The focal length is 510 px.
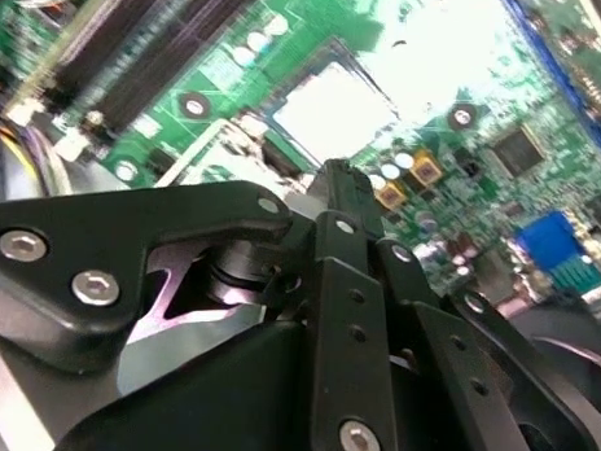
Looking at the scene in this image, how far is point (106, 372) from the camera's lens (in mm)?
74

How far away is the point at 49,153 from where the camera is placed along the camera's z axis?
0.214 meters

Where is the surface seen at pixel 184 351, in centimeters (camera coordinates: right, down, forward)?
(-4.5, 4.9, 20.1)

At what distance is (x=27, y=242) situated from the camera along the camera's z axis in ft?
0.239

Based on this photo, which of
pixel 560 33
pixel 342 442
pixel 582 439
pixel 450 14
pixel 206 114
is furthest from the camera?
pixel 206 114

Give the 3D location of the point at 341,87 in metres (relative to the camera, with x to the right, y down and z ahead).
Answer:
(0.015, -0.052, 0.194)

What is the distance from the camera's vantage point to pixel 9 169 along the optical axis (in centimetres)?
23.1

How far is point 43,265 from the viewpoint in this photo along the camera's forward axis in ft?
0.231

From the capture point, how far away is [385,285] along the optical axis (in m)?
0.114

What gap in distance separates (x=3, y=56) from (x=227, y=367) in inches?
6.93

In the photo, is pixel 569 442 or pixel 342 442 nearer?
pixel 342 442

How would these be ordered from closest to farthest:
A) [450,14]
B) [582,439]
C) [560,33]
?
1. [582,439]
2. [560,33]
3. [450,14]

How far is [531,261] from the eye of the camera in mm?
236

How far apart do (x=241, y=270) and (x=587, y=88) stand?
126 mm

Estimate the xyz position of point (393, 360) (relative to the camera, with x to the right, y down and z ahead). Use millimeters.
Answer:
(17, 25, 96)

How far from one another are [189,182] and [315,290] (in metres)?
0.143

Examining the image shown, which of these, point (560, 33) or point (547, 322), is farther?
point (547, 322)

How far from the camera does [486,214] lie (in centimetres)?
23.3

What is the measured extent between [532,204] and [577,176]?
0.021m

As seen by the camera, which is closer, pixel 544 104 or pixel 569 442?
pixel 569 442

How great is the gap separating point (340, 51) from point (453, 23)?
4.2 cm

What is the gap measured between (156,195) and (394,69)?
0.415ft

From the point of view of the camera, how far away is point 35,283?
67mm
